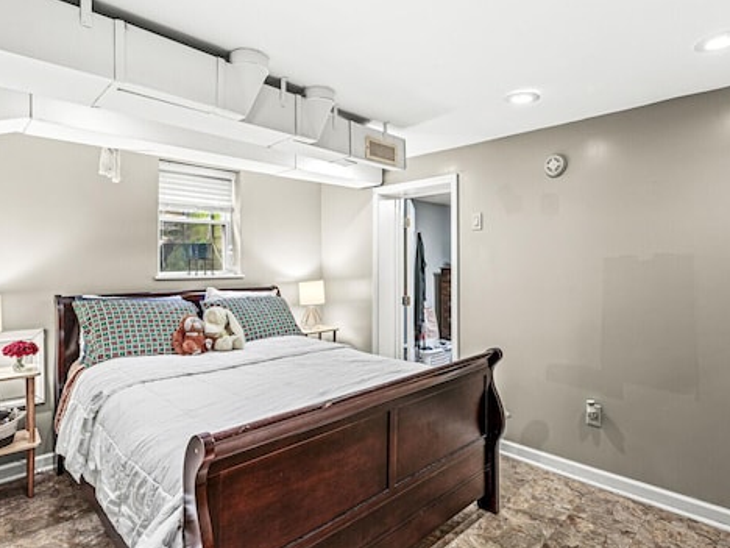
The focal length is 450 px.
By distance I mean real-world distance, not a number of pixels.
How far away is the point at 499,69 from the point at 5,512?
3658 millimetres

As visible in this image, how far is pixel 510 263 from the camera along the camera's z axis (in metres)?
3.39

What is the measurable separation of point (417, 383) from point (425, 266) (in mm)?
3007

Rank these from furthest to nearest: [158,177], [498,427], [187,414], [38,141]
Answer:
[158,177] > [38,141] > [498,427] > [187,414]

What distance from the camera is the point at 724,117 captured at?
7.92 ft

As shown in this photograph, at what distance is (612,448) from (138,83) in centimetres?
333

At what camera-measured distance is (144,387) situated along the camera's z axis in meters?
2.40

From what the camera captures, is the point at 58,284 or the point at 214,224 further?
the point at 214,224

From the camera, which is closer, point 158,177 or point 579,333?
point 579,333

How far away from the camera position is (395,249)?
428cm

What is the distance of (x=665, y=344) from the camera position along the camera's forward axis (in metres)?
2.65

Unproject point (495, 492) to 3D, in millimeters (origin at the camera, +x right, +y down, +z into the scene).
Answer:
(760, 1265, 2610)

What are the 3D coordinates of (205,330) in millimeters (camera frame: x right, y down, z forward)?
(-1135, 398, 3275)

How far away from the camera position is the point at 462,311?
3.72 metres

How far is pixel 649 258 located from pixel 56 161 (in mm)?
4007

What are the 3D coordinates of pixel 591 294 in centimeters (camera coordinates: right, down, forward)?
(152, 13, 296)

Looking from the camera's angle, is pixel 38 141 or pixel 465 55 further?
pixel 38 141

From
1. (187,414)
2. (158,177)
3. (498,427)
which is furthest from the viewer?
(158,177)

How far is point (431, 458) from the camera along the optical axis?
88.5 inches

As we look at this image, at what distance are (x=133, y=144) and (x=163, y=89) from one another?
1157mm

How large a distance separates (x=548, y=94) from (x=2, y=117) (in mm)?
2878

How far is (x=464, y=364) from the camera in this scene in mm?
2428

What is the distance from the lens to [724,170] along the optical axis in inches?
95.4
